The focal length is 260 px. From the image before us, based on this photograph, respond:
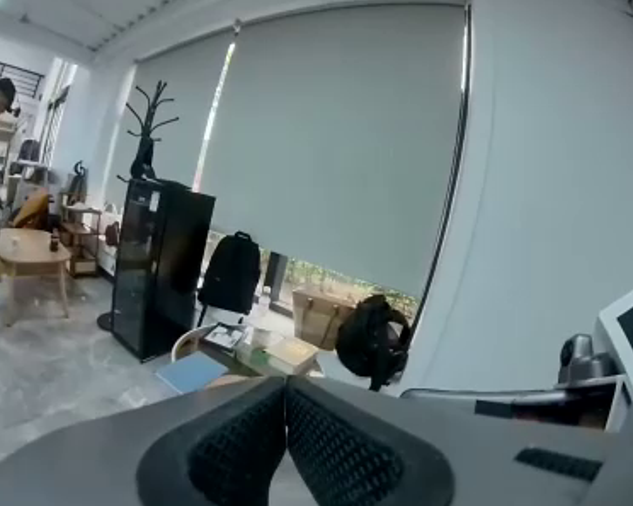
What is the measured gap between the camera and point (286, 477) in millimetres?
967

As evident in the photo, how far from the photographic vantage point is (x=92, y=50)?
2337mm

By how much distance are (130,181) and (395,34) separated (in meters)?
1.988

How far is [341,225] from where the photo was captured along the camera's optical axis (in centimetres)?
155.1

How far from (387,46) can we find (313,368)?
197.0 cm

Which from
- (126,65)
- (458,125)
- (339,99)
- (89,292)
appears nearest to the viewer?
(458,125)

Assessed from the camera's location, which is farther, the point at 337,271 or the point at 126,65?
the point at 126,65

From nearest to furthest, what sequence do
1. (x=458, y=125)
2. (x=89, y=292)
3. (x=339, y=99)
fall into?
1. (x=458, y=125)
2. (x=339, y=99)
3. (x=89, y=292)

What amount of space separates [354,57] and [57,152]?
4.477 meters

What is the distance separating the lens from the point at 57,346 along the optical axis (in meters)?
1.084

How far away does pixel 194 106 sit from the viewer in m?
1.995

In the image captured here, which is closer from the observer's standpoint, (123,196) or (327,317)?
(327,317)

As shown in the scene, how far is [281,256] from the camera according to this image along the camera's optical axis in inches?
68.84

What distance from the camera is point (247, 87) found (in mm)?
1799

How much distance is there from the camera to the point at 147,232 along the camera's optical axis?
4.170ft

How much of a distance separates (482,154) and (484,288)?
0.611 metres

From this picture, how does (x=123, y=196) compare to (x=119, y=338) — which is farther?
(x=123, y=196)

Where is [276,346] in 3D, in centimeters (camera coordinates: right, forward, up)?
(-17.0, 108.1, -41.3)

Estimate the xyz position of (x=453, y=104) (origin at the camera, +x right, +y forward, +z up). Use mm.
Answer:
(820, 1328, 857)

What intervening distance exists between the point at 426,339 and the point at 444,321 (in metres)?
0.124

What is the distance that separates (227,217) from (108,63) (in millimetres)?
3266

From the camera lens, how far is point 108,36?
214.3cm

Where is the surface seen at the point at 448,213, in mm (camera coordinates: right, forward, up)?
(726, 1355, 212)
